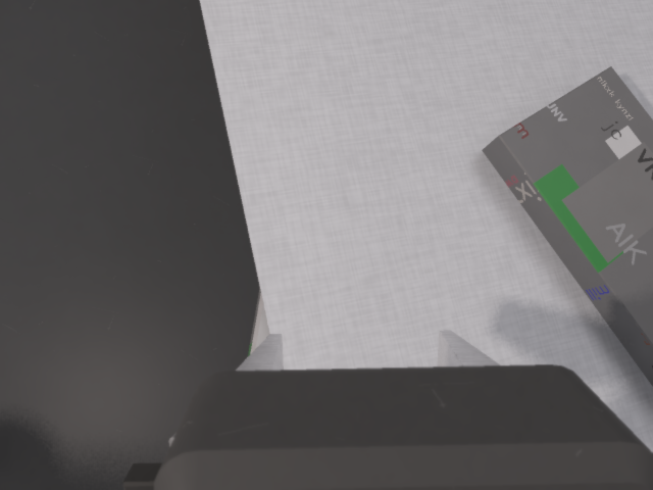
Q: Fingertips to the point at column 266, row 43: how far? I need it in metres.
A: 0.210m
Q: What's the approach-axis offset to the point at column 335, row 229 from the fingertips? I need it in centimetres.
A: 12.7cm
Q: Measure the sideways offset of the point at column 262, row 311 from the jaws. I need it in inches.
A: left 1.6in
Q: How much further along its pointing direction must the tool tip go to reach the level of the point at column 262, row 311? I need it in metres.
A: 0.100m
